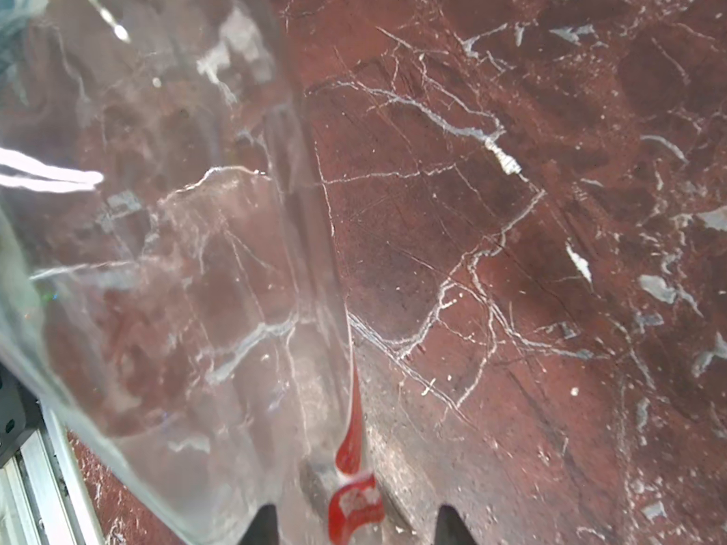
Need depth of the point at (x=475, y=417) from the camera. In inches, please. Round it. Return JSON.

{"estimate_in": 8}

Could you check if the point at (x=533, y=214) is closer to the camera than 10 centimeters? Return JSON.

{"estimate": false}

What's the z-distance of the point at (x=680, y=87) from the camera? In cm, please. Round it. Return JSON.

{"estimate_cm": 18}

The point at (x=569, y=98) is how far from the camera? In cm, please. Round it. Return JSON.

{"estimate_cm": 20}

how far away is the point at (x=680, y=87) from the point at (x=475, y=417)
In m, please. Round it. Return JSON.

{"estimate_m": 0.15}

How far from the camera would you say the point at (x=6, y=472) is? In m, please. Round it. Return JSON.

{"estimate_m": 0.32}

